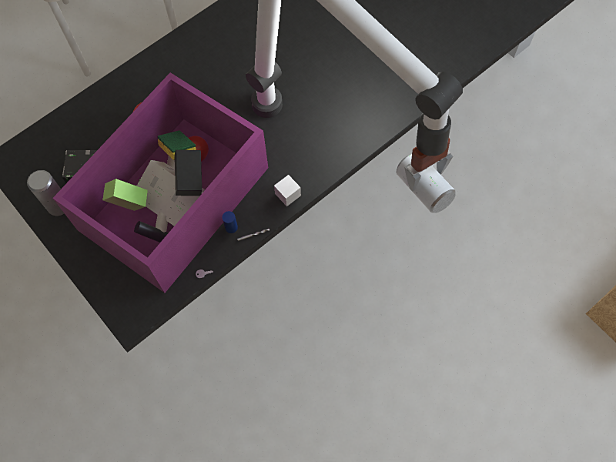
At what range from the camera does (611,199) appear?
2657mm

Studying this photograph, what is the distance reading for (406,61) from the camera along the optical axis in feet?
4.128

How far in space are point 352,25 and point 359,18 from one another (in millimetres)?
16

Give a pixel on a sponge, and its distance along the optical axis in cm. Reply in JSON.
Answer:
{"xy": [175, 142], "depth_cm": 164.6}

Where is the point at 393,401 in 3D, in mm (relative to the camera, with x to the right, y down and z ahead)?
(276, 553, 2386)

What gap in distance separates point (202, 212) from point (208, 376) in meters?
1.033

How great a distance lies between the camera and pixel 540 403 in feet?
7.801

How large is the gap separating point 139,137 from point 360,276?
3.680 ft

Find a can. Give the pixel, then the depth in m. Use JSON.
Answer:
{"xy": [429, 187], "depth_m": 1.483}

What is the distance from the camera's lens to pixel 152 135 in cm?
170.2

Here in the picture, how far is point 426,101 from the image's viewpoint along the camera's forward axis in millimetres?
1268

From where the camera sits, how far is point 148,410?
2386mm

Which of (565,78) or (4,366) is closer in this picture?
(4,366)

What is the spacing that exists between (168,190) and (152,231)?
0.331ft

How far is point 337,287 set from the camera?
2540 millimetres

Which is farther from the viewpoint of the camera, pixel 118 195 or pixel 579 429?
pixel 579 429

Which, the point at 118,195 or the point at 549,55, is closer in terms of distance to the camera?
the point at 118,195

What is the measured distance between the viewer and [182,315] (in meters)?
2.509

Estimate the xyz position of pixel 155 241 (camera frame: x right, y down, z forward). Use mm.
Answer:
(-344, 23, 1662)
